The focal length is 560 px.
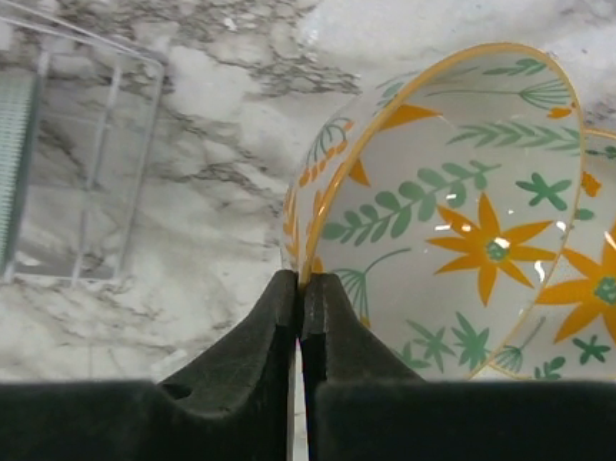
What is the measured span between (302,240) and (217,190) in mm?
235

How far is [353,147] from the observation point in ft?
0.436

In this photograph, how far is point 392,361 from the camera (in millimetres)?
87

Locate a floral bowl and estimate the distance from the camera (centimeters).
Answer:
(443, 216), 19.2 centimeters

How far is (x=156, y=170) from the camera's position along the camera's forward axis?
1.233ft

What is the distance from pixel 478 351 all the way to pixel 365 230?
58 millimetres

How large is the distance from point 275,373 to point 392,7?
0.888ft

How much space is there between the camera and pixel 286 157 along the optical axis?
1.138 feet

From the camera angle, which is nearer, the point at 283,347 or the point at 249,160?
the point at 283,347

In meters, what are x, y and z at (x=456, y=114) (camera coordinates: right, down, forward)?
(0.048, -0.037, 0.179)

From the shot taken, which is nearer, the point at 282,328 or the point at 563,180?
the point at 282,328

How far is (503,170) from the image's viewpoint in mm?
190

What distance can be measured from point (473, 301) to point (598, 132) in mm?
99

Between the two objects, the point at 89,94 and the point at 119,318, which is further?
the point at 119,318

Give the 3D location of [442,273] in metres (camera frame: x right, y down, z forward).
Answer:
(0.047, 0.015, 0.194)

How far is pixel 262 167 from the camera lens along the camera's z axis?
353 millimetres

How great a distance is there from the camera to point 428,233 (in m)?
0.192

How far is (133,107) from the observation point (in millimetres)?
370
